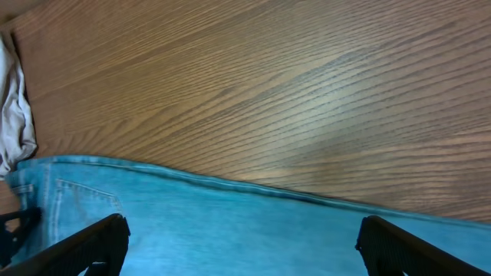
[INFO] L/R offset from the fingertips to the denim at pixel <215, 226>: Left: 40 mm
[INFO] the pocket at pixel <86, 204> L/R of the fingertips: Left
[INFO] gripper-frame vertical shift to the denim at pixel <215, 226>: Down: 188 mm
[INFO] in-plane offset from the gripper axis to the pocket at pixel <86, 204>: Left: 255 mm, down: 193 mm
